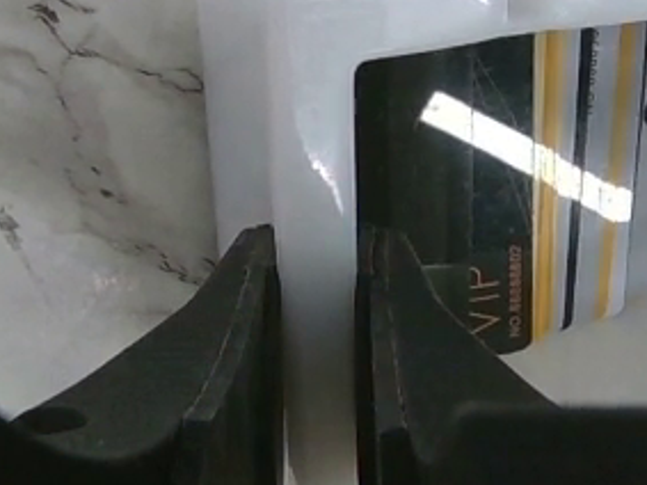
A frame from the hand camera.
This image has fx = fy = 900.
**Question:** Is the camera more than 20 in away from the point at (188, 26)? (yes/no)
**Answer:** no

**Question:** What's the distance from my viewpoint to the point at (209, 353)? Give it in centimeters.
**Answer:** 9.5 cm

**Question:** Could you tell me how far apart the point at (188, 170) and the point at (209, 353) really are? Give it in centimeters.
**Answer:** 10.8 cm

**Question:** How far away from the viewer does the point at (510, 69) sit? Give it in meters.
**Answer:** 0.197 m

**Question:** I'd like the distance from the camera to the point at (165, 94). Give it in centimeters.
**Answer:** 19.0 cm

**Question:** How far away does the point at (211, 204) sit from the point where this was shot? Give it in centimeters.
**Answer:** 20.2 cm

